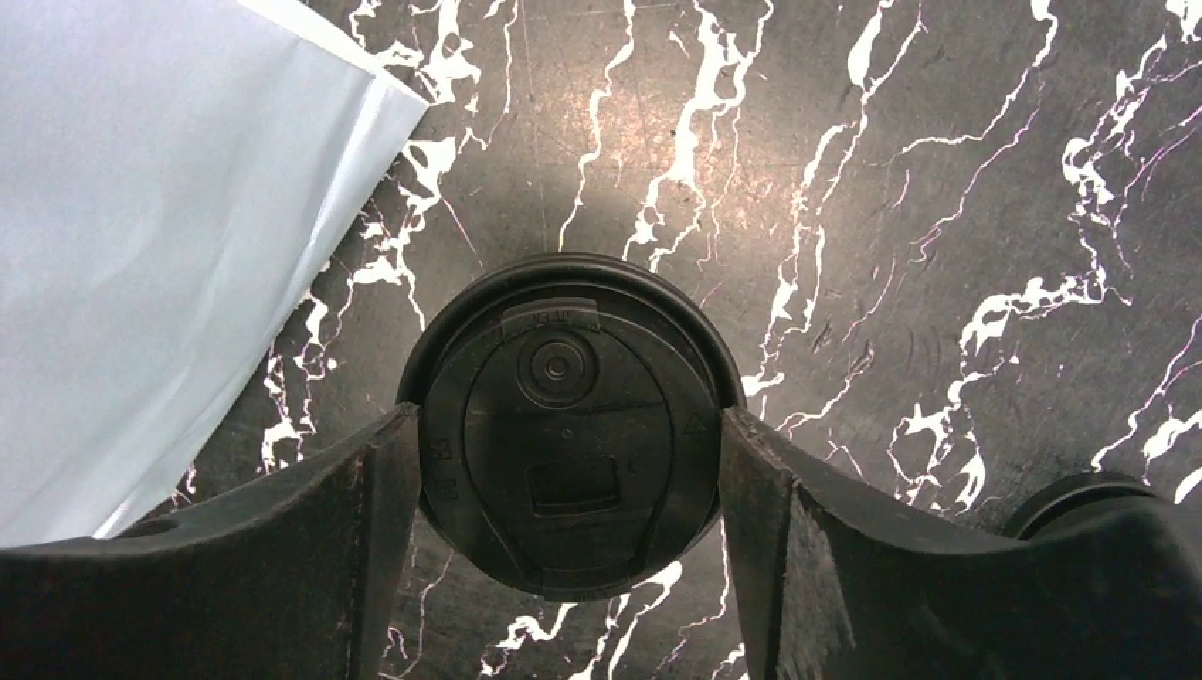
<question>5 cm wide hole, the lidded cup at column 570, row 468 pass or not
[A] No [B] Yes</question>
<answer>A</answer>
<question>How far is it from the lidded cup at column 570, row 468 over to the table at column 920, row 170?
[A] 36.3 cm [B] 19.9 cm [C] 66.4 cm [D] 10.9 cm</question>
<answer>B</answer>
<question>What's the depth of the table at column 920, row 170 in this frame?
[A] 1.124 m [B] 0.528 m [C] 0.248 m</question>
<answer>C</answer>
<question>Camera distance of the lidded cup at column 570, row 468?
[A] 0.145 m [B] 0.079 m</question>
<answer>A</answer>
